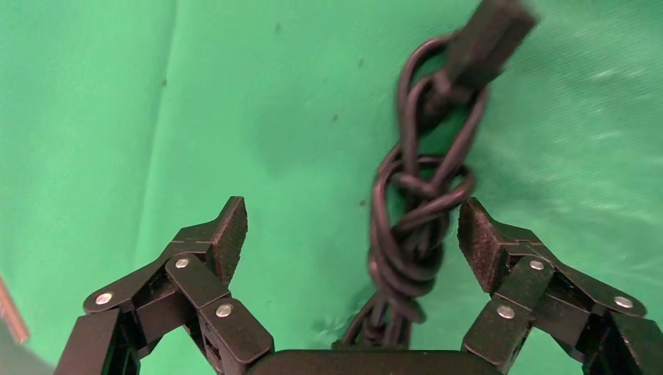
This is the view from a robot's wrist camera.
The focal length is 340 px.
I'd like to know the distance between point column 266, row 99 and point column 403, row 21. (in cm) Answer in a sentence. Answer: Going straight from point column 266, row 99 to point column 403, row 21 covers 8.8 cm.
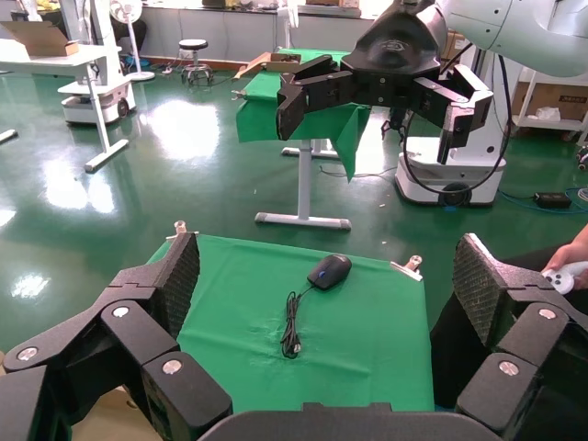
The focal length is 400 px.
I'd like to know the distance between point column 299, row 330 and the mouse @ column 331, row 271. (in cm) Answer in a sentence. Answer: Going straight from point column 299, row 330 to the mouse @ column 331, row 271 covers 14.8 cm.
